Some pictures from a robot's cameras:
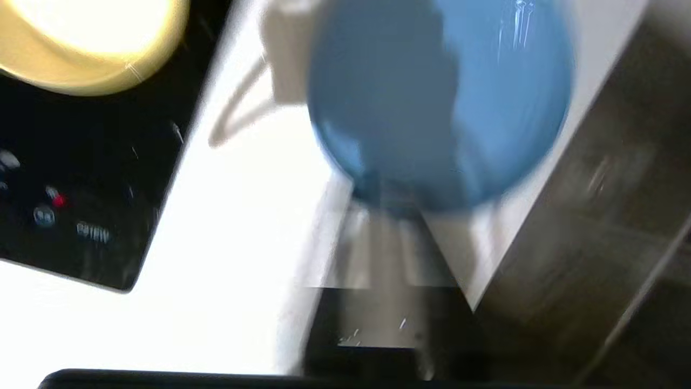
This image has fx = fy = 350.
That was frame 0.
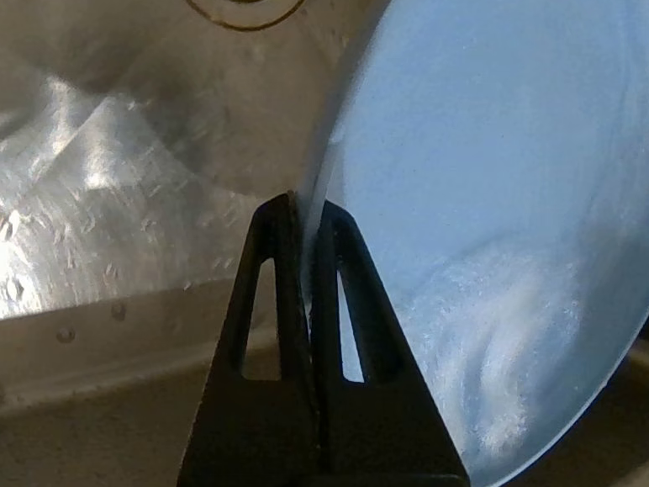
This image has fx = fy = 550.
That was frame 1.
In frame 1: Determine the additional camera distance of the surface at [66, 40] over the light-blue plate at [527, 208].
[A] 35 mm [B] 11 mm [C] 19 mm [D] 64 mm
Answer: [D] 64 mm
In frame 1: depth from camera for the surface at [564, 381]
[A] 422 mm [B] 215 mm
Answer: [B] 215 mm
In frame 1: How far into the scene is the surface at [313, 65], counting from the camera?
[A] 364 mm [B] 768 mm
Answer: [A] 364 mm
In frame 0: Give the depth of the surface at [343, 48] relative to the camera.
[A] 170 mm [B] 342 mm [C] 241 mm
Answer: [C] 241 mm
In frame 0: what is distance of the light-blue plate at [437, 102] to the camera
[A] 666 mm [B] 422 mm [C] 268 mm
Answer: [C] 268 mm
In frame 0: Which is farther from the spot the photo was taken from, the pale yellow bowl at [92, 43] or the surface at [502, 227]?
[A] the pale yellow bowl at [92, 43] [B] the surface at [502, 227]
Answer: [B] the surface at [502, 227]
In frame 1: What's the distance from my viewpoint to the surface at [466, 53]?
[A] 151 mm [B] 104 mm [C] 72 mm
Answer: [A] 151 mm
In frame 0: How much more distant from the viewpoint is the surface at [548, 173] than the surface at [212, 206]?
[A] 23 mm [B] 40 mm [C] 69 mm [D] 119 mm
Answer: [B] 40 mm
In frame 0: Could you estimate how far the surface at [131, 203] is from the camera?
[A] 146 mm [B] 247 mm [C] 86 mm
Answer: [B] 247 mm
